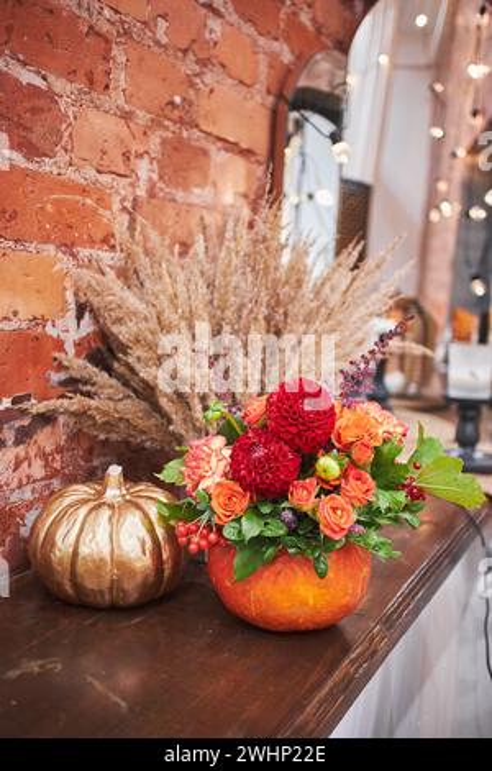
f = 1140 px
Relative to the camera, the dried pampas grass seen at (215, 299) sits at a depth of 1.4 m.
At its longest, the floral arrangement seen at (307, 476) measures roughly 0.3 m.
The golden pumpkin seen at (105, 543) sits 1.2 m from the camera.
